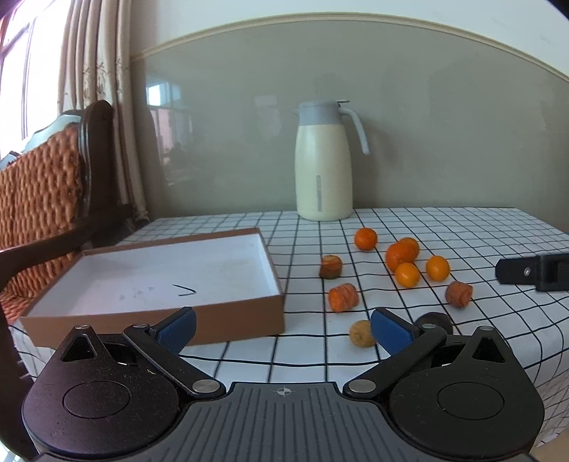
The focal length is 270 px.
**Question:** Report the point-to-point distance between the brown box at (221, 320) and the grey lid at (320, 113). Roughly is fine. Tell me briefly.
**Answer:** My estimate is 468 mm.

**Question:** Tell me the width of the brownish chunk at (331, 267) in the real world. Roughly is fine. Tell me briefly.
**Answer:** About 30 mm across.

